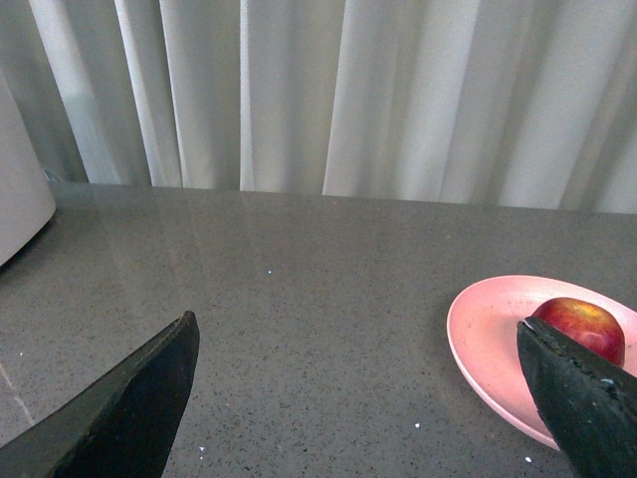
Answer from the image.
Q: So how far away from us is the plate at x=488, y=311 in this picture?
1. 73.6 cm
2. 28.2 cm
3. 45.6 cm
A: 3.
Q: Is the apple on the left or right of the gripper as seen in the photo?
1. left
2. right
A: 2.
Q: The plate is to the right of the end effector, true?
1. No
2. Yes
A: 2.
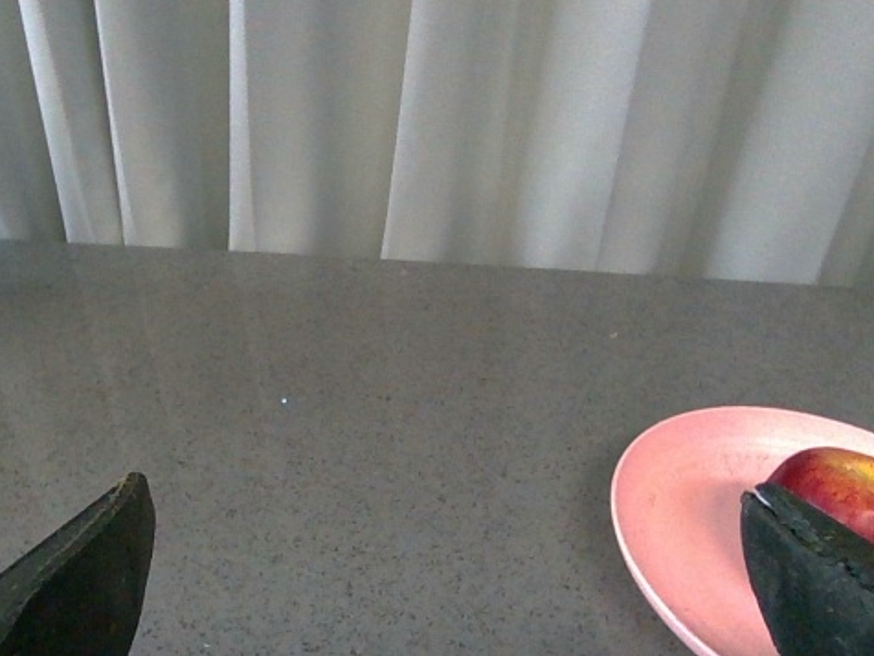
Q: So how far away from us is the plate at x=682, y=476 in this picture?
1. 74.2 cm
2. 45.5 cm
A: 2.
Q: Is the plate on the left or right of the gripper as seen in the photo?
1. right
2. left
A: 1.
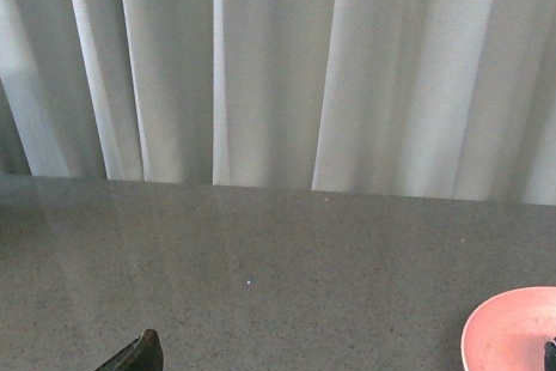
Q: So how far away from us is the plate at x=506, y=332 in this picture?
1. 22.4 cm
2. 11.0 cm
3. 45.5 cm
A: 3.
Q: Is the plate on the left or right of the gripper as seen in the photo?
1. left
2. right
A: 2.
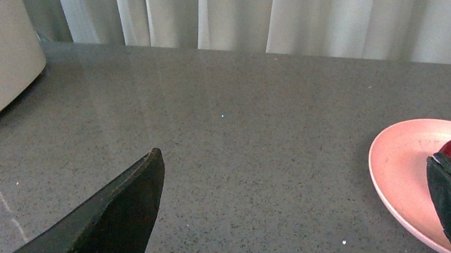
Q: So how far away from us is the plate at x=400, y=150 in this picture?
1. 45.4 cm
2. 28.4 cm
3. 17.8 cm
4. 11.1 cm
A: 1.
Q: Is the plate on the left or right of the gripper as seen in the photo?
1. right
2. left
A: 1.
